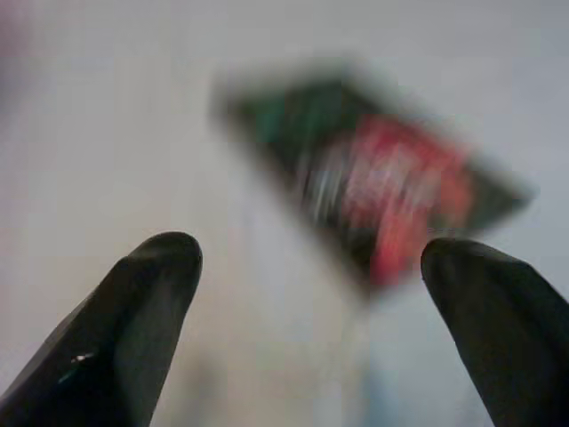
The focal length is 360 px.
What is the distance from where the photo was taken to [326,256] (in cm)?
21.4

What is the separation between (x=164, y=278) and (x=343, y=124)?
23.9cm

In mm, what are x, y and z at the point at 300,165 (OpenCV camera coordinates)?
(9, -33, 257)

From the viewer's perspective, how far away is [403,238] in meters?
0.223

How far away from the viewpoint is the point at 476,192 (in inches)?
9.94

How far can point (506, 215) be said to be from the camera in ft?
0.803

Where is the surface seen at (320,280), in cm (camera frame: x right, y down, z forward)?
(1.9, 3.8, 20.6)

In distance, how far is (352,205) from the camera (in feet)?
0.776

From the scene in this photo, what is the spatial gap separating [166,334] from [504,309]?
6.9 centimetres

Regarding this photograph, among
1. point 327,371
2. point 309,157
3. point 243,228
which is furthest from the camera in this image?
point 309,157

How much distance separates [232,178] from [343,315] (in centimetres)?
11.7

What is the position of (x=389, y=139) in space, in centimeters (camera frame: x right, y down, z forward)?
(8.0, -5.7, 28.4)

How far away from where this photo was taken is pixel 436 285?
3.85 inches

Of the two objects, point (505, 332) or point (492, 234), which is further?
point (492, 234)

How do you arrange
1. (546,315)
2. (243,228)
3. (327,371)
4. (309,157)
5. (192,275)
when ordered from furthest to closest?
(309,157) → (243,228) → (327,371) → (192,275) → (546,315)

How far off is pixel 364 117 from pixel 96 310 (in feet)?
0.893

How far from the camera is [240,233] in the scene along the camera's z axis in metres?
0.220

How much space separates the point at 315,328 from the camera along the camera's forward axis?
19.0 centimetres

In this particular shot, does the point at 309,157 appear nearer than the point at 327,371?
No

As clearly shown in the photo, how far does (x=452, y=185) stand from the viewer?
0.254 m

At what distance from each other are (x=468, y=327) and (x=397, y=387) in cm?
11.5

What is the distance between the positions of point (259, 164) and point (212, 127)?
58 mm

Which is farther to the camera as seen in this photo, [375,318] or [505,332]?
[375,318]
